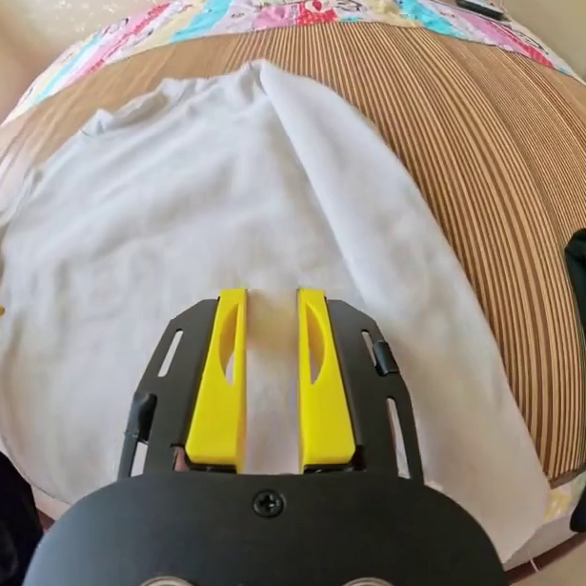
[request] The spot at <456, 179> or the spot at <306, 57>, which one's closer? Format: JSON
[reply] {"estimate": "spot at <456, 179>"}
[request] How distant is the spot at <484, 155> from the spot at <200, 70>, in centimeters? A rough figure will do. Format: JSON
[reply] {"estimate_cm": 50}
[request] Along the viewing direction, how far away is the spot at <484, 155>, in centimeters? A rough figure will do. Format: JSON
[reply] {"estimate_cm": 27}
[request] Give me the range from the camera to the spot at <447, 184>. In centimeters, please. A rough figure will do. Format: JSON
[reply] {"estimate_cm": 25}
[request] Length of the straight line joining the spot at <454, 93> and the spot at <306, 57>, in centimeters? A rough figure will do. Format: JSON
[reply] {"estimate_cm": 26}
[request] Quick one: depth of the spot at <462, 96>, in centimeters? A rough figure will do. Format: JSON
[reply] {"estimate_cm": 31}
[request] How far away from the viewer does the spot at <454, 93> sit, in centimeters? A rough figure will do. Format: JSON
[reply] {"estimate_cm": 31}
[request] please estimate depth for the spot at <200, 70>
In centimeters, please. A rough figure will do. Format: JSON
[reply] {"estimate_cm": 39}
